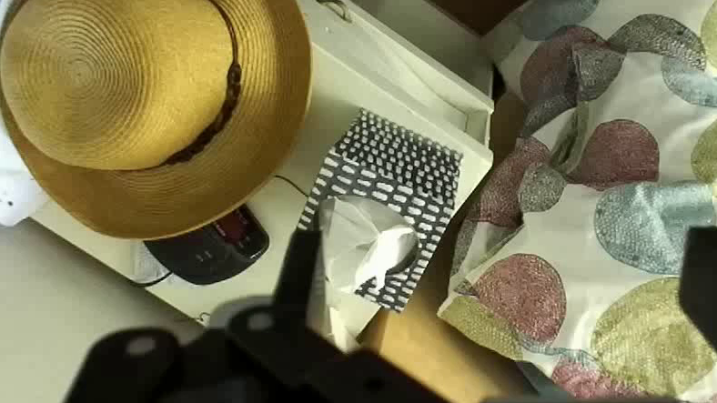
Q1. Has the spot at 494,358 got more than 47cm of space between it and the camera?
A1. Yep

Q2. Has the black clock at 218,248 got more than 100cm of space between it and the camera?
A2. Nope

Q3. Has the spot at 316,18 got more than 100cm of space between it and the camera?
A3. Nope

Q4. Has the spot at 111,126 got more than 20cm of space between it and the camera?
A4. Yep

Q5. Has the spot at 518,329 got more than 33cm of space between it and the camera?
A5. Yep

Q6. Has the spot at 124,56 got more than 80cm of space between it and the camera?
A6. Nope

